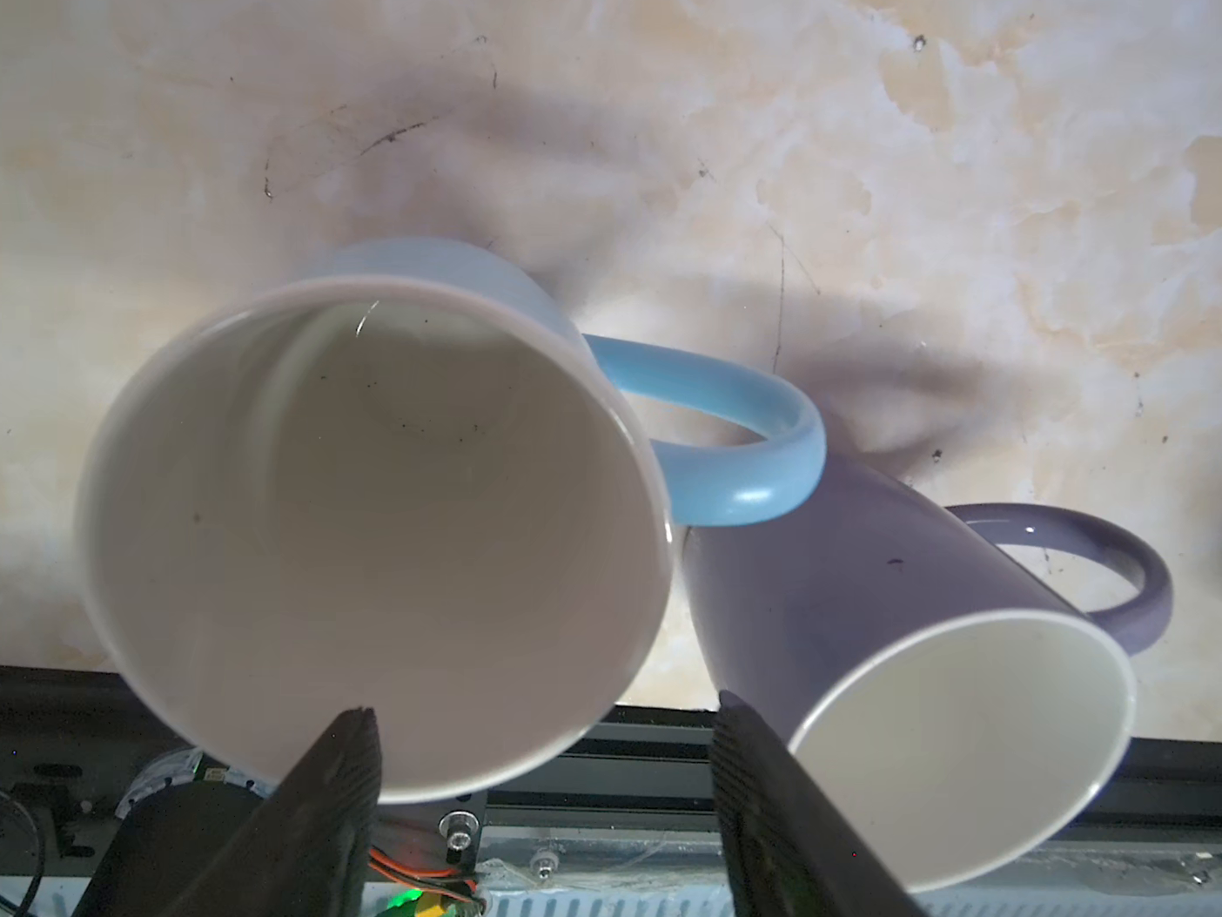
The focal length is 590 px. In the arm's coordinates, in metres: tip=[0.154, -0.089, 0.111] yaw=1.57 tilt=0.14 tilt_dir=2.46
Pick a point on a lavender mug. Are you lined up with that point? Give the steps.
Lavender mug: pixel (928, 758)
Spot straight below the gripper: (503, 462)
Offset right in the image ≈ 0.113 m
Offset up in the image ≈ -0.059 m
Image right, in the arm's axes = (cos(yaw), sin(yaw)) = (cos(1.57), sin(1.57)) = (0.001, 1.000)
Image up, in the arm's axes = (-sin(yaw), cos(yaw)) = (-1.000, 0.001)
Move = offset right * image right + offset up * image up = 0.113 * (0.001, 1.000) + (-0.059) * (-1.000, 0.001) = (0.059, 0.113) m
Target = tip + move = (0.154, -0.089) + (0.059, 0.113) = (0.213, 0.024) m
Distance to move = sqrt(0.059^2 + 0.113^2) = 0.127 m
Lined up (within 0.02 m)? 0.127 >= 0.02, so no
